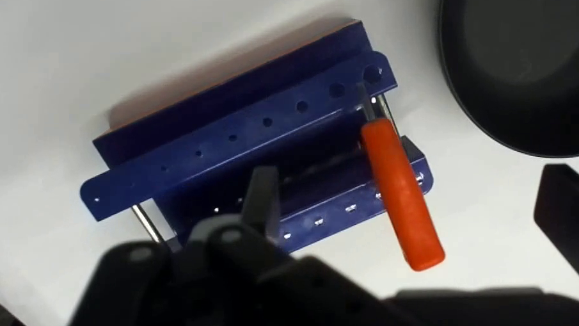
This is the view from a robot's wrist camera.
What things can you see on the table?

A blue metal rack, an orange-handled tool, a black round dish

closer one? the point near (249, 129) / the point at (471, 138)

the point near (249, 129)

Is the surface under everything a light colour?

Yes, it's whitish.

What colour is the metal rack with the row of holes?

The rack is dark blue.

